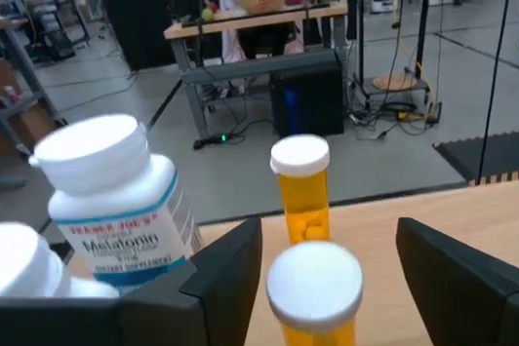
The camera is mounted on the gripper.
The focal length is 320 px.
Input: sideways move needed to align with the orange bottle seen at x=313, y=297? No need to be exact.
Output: Left by 6 millimetres
